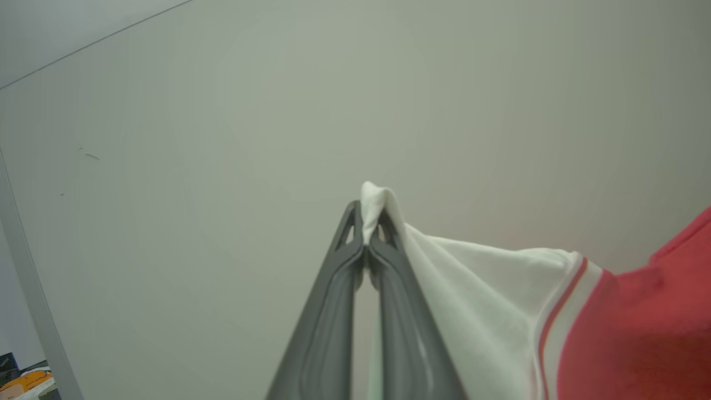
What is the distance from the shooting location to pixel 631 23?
0.357 meters

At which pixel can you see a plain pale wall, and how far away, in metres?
[223, 138], 0.409 metres

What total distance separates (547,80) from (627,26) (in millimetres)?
155

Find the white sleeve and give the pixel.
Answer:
(489,300)

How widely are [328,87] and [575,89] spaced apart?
337mm

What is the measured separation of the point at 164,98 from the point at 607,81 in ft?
2.158

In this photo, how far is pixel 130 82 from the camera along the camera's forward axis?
1.389 feet

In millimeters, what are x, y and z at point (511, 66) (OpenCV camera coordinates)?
(208, -164, 350)

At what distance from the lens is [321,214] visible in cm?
37.7

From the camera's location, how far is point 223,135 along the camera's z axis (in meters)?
0.409

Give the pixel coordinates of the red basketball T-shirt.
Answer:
(639, 334)

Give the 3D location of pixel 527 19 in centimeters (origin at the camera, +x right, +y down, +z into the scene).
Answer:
(24.4, -24.0, 36.7)

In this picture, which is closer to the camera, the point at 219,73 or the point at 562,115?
the point at 562,115

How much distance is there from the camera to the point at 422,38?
14.27 inches

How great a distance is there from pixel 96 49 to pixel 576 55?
741mm

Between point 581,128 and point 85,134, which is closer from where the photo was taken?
point 581,128

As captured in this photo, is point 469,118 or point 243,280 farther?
point 243,280

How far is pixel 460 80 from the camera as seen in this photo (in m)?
0.344

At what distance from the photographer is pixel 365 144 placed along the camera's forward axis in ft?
1.123

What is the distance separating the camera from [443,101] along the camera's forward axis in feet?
1.122
